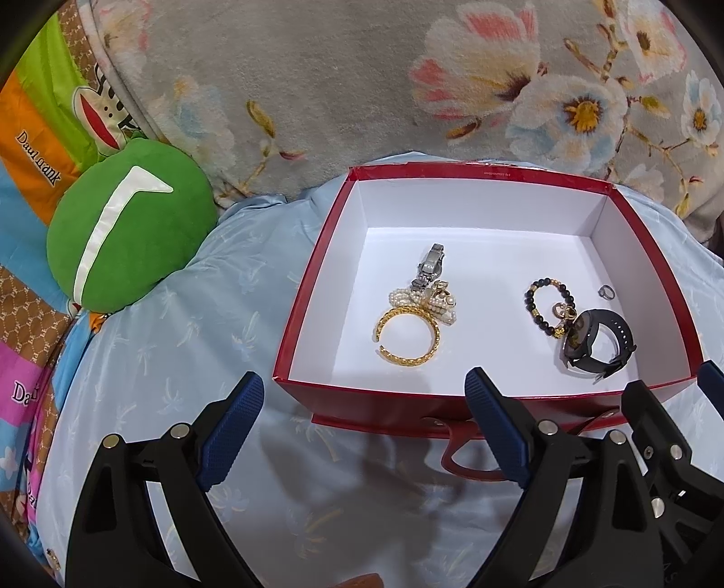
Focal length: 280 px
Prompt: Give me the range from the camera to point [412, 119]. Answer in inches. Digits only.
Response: 13.0

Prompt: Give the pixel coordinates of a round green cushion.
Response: [126, 230]

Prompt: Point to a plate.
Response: No plate visible

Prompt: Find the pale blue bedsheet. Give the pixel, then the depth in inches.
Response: [190, 343], 11.2 inches

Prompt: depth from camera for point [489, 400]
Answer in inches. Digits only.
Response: 3.3

